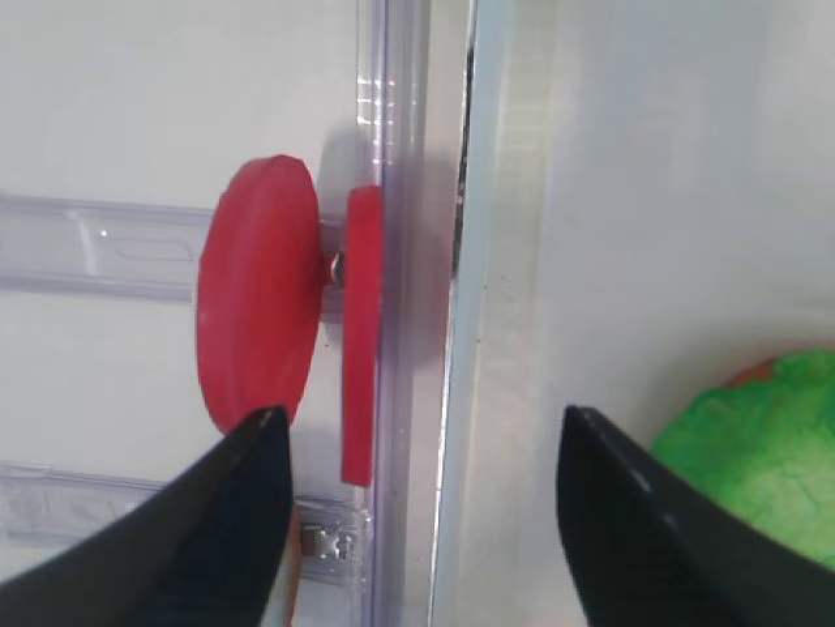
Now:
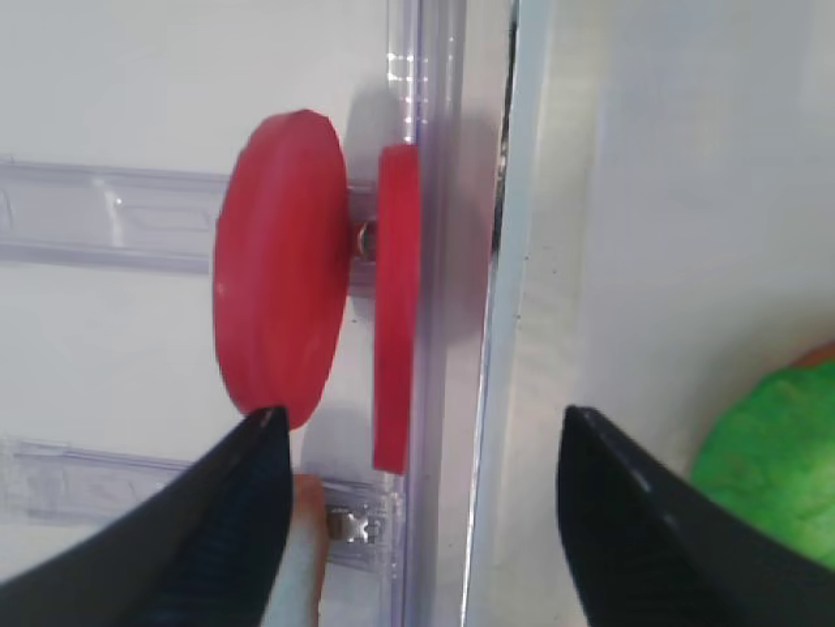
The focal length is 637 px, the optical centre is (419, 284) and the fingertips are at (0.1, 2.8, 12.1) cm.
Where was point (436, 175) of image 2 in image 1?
[401, 211]
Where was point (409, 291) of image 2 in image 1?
[375, 315]
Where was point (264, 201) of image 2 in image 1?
[243, 240]
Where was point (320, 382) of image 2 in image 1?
[294, 403]
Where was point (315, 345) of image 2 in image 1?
[289, 369]
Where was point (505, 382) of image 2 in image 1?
[467, 401]
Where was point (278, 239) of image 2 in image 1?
[256, 273]
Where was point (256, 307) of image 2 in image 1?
[235, 335]
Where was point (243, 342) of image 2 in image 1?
[223, 367]
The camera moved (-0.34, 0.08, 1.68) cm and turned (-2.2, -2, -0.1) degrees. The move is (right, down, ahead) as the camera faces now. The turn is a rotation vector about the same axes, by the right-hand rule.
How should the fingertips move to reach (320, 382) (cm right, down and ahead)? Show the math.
Same point in image 1: (294, 403)
Lens distortion: small
With the camera's turn undone = (294, 403) rotated by (2.2, 2, 0.1) degrees = (317, 377)
Parallax in y = 377 - 382 = -5 px, too small to triangulate
Depth ≈ 17.4 cm
Right of the camera = (x - centre x) * depth / focal length = (320 - 419) * 17.4 / 637 = -2.7 cm
Down from the camera = (y - centre y) * depth / focal length = (382 - 284) * 17.4 / 637 = 2.7 cm
Offset = (right, down, depth) - fingertips = (-2.7, 2.7, 17.4) - (0.1, 2.8, 12.1) = (-2.8, -0.1, 5.3) cm
Is that point where the fingertips would close? no
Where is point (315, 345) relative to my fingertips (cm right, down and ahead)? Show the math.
Same point in image 1: (289, 369)
Lens distortion: small
With the camera's turn undone = (289, 369) rotated by (2.2, 2, 0.1) degrees = (312, 344)
Parallax in x = 312 - 315 = -3 px, too small to triangulate
Depth ≈ 16.6 cm
Right of the camera = (x - centre x) * depth / focal length = (315 - 419) * 16.6 / 637 = -2.7 cm
Down from the camera = (y - centre y) * depth / focal length = (345 - 284) * 16.6 / 637 = 1.6 cm
Offset = (right, down, depth) - fingertips = (-2.7, 1.6, 16.6) - (0.1, 2.8, 12.1) = (-2.8, -1.2, 4.5) cm
Is that point where the fingertips would close? no
